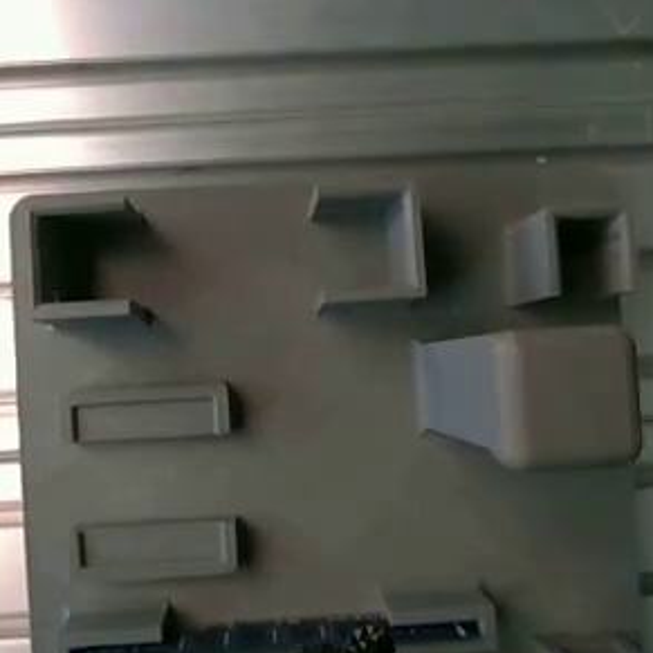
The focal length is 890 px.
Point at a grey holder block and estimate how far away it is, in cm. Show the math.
Position in the image: (546, 398)
Opposite edges: (522, 331), (532, 468)
Span in pixels = sqrt((532 - 522)**2 + (468 - 331)**2) = 137 px
Real span ~ 2.8 cm
Depth = focal length * real span / span in pixels = 890 * 2.8 / 137 = 18.2 cm
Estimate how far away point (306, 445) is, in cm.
31.4
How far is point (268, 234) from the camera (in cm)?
31.6
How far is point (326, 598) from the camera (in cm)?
31.3
